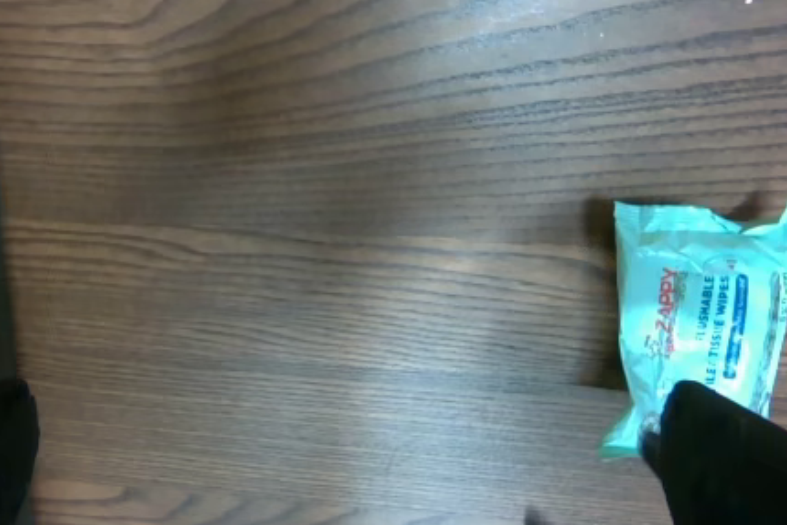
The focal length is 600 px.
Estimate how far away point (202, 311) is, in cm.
30.8
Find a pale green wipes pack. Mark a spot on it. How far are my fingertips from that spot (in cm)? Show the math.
Where the fingertips would meet: pixel (334, 413), depth ≈ 9.5 cm
Pale green wipes pack: pixel (707, 267), depth ≈ 25.5 cm
Forward = object depth − fingertip depth = 25.5 − 9.5 = 16.0 cm
Right of the fingertips ≈ 16.0 cm
Down from the fingertips ≈ -0.6 cm
Straight-line distance = √(forward² + right² + down²) = √(16.0² + 16.0² + (-0.6)²) = 22.6 cm
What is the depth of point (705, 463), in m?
0.076
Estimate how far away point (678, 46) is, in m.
0.255
